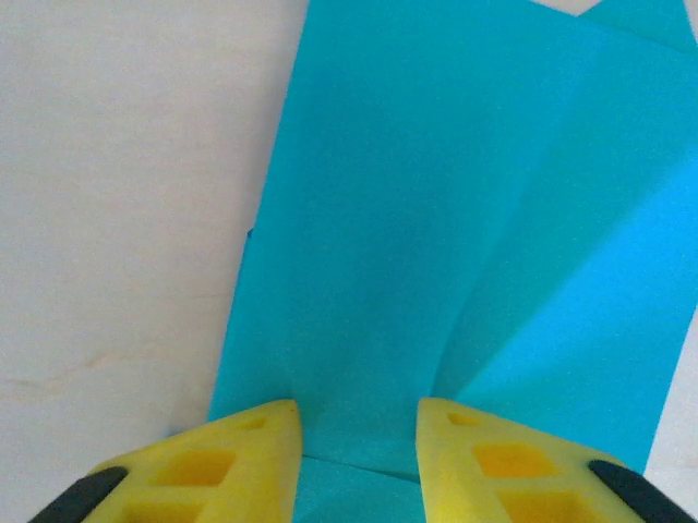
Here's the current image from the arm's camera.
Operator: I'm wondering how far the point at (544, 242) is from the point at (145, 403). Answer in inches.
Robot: Just about 3.5 in.
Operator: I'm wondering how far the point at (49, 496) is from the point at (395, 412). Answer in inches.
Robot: Just about 3.0 in.
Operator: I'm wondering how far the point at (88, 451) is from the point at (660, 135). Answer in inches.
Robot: Just about 5.3 in.
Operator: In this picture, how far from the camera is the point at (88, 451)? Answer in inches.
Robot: Roughly 3.5 in from the viewpoint.
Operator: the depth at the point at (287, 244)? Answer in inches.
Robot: 3.2 in from the camera.
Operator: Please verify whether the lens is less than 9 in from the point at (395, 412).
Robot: Yes
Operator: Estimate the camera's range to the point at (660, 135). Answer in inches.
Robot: Close to 3.3 in.
